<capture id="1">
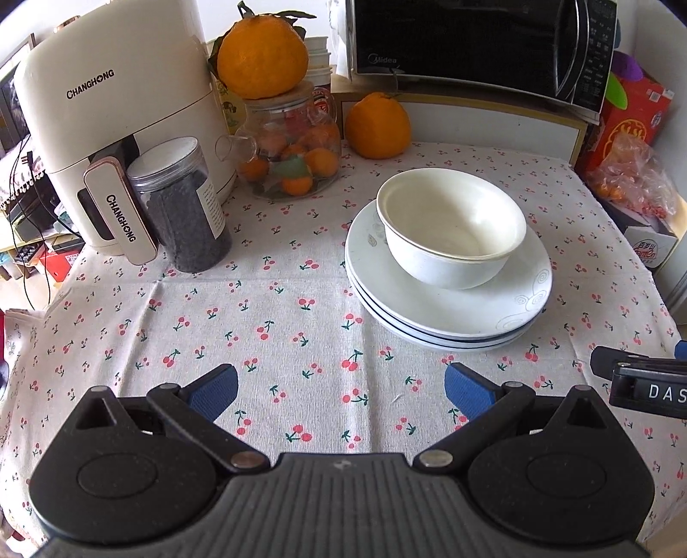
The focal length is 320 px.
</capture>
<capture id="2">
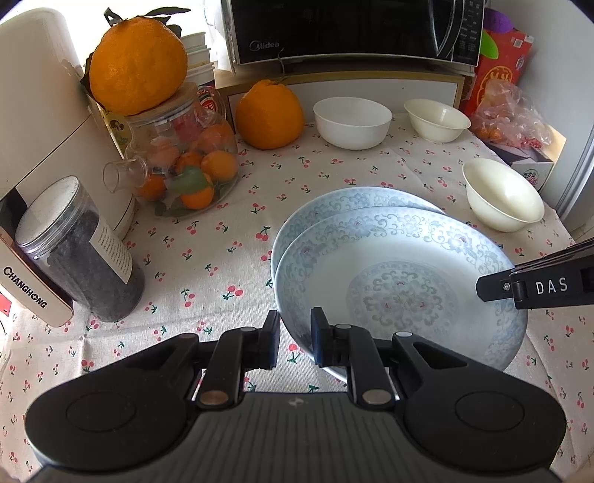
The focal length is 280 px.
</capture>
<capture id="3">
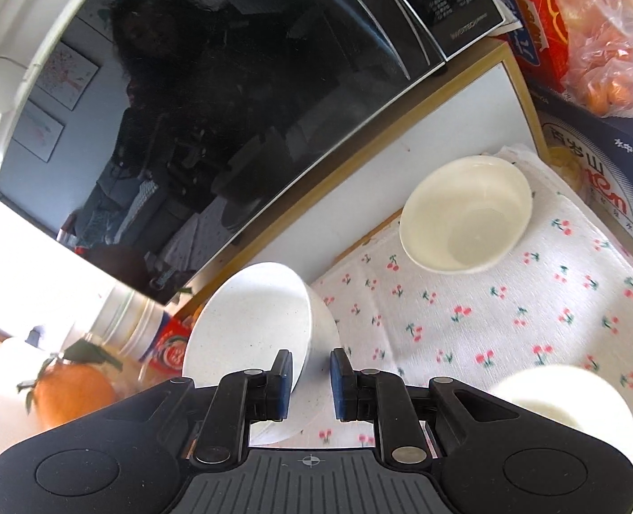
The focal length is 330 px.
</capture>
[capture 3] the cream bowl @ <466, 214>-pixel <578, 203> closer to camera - pixel <578, 203>
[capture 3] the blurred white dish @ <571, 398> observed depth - 5.3 inches
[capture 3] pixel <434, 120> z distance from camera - 12.0 inches
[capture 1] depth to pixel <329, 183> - 15.0 inches
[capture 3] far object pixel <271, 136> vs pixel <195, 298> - pixel <195, 298>
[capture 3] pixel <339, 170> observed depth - 13.0 inches
